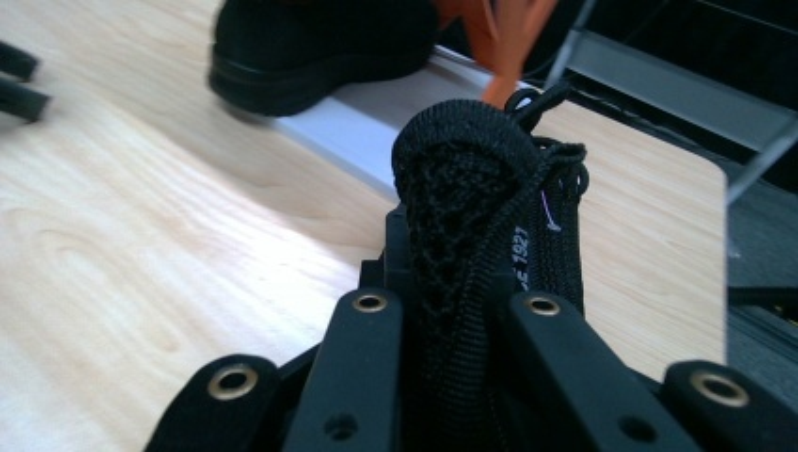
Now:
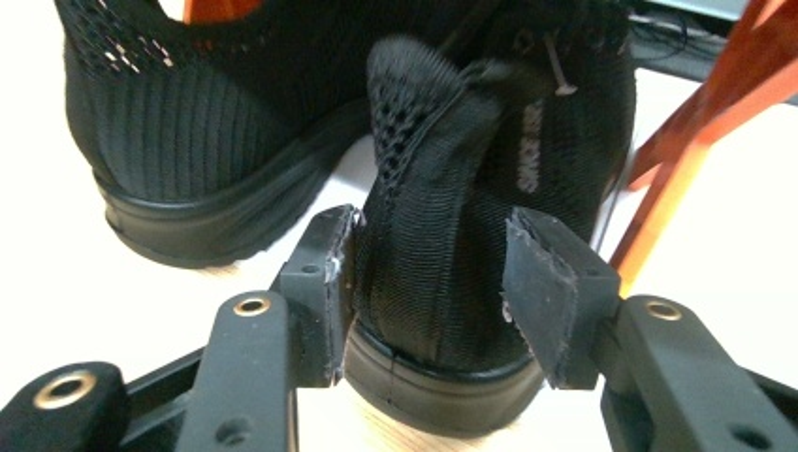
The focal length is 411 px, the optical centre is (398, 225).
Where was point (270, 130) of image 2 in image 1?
[306, 49]
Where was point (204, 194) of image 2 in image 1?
[268, 69]
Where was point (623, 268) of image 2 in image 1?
hidden
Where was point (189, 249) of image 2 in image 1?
[251, 98]
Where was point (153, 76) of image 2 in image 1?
[263, 3]
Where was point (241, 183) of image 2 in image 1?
[286, 71]
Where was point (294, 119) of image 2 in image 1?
[318, 49]
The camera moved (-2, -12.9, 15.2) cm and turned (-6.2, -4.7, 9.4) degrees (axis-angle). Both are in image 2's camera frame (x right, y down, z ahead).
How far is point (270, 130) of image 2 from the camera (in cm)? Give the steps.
In image 1: (306, 49)
Lens distortion: small
Without the rotation = (306, 49) rotated by (6.2, 4.7, -9.4) degrees = (305, 13)
Disparity in y = 13 - 130 = -117 px
Pixels from centre = 13 - 225 = -212 px
Depth = (focal length * move down - pixels from centre * move ahead) / disparity = (411 * (-12.9) - (-212) * 15.2) / (-117) = (-5301.9 - (-3222.4)) / (-117) = -2079.5 / (-117) = 17.8 cm
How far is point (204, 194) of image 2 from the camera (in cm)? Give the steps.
In image 1: (268, 69)
Lens distortion: small
Without the rotation = (268, 69) rotated by (6.2, 4.7, -9.4) degrees = (272, 42)
Disparity in y = 42 - 194 = -152 px
Pixels from centre = 42 - 225 = -183 px
Depth = (focal length * move down - pixels from centre * move ahead) / disparity = (411 * (-12.9) - (-183) * 15.2) / (-152) = (-5301.9 - (-2781.6)) / (-152) = -2520.3 / (-152) = 16.6 cm
